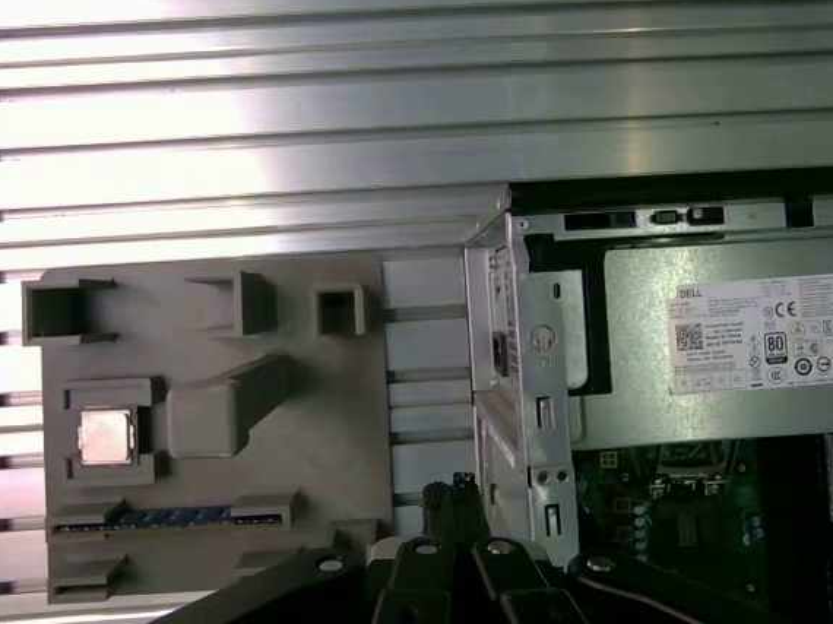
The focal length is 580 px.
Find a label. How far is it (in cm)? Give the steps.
Pixel: (773, 332)
Edges: (762, 279), (769, 387)
Size in pixels = sqrt((769 - 762)^2 + (387 - 279)^2) = 108 px
Physical size: about 4.2 cm
Depth = focal length * physical size / size in pixels = 580 * 4.2 / 108 = 22.6 cm
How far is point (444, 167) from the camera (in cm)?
38.3
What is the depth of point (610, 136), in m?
0.387
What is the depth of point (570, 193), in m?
0.211
